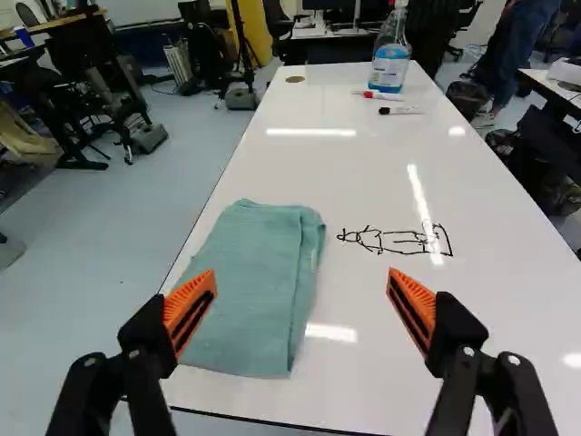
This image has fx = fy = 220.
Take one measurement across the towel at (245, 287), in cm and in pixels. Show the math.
True size ≈ 23.6 cm
Edge pixels: (230, 373), (260, 203)
Size in the image = √((260 − 230)² + (373 − 203)²) = 173 px
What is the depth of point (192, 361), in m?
0.220
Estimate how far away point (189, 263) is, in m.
0.302
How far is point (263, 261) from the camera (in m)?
0.282
